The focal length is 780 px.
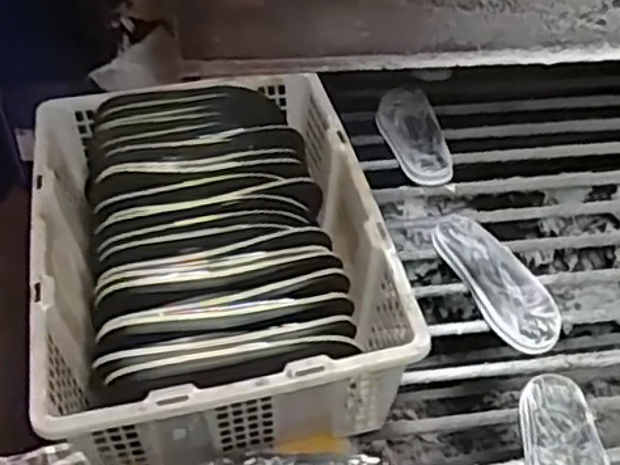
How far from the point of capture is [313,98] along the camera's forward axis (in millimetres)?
1016

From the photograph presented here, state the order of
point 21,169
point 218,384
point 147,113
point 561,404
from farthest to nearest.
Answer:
point 21,169 > point 147,113 > point 561,404 > point 218,384

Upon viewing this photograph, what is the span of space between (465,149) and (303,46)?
36.7 centimetres

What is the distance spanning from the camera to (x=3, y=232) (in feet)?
6.84

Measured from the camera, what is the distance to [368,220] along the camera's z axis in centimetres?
81.0

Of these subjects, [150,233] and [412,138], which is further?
[412,138]

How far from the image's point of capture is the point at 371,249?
2.623 ft

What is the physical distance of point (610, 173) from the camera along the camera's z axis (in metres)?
1.22

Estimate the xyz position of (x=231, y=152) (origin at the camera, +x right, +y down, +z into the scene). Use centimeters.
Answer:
(-8.8, -9.0, 87.6)

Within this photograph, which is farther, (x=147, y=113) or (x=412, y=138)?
(x=412, y=138)

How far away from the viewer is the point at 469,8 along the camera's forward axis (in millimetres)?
1007

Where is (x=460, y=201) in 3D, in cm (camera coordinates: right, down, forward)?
(23.3, -4.9, 119.0)

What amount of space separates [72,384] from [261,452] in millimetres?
194

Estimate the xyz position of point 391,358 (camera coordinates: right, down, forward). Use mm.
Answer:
(72, 111, 685)

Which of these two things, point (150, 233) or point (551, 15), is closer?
point (150, 233)

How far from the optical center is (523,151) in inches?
49.17

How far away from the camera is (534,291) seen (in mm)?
982

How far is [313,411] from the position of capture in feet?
2.48

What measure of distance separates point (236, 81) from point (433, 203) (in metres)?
0.38

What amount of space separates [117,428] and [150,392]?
57 millimetres

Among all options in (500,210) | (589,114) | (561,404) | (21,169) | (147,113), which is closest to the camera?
(561,404)

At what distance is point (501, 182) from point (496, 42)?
25.4 centimetres

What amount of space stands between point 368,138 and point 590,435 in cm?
59.8
